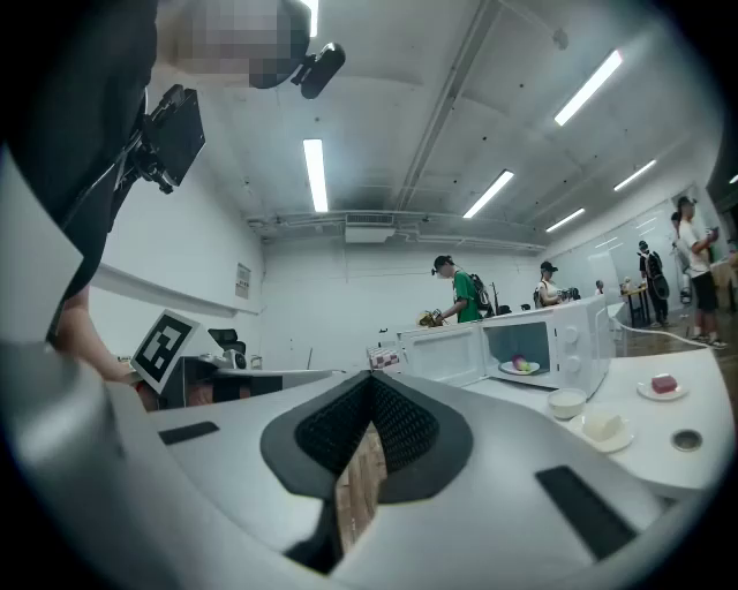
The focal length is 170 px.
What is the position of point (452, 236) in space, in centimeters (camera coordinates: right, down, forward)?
(179.9, -118.5, 362.8)

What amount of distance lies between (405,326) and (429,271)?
136.4 cm

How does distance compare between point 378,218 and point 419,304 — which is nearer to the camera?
point 378,218

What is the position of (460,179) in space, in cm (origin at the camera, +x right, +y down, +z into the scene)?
(166.7, -209.2, 276.9)

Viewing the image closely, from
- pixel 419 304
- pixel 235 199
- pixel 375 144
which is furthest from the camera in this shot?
pixel 419 304

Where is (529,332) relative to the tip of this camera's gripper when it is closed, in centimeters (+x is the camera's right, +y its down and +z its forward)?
(71.6, 14.2, 50.8)

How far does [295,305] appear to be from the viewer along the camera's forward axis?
329.5 cm

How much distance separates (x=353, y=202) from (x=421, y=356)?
3151 millimetres

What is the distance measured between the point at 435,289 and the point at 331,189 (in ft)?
9.458

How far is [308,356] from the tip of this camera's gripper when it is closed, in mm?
3461

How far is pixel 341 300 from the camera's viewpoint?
344.2cm

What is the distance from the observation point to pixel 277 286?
10.928ft

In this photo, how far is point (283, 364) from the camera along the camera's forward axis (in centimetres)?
298.9

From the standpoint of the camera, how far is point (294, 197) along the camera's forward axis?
8.592 ft

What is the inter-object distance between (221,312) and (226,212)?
5.043 feet

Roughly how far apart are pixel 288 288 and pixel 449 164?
3.799 meters

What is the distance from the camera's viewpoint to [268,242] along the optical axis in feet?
11.371

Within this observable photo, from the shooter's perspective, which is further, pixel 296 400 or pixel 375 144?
pixel 375 144

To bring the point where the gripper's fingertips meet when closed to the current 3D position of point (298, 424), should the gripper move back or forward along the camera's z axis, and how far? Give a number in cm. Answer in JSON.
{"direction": "back", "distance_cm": 5.6}

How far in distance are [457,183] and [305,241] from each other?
132.55 inches

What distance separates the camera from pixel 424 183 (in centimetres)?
289.3

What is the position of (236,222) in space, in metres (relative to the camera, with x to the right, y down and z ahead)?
(-2.291, -1.124, 2.397)

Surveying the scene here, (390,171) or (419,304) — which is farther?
(419,304)

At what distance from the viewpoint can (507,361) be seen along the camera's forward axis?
62.8 centimetres

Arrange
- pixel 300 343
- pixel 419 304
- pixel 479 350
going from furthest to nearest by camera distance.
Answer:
pixel 419 304 > pixel 300 343 > pixel 479 350

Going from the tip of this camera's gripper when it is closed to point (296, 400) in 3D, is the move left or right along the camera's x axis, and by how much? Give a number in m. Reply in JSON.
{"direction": "left", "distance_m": 0.027}

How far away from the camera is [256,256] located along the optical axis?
3.089 m
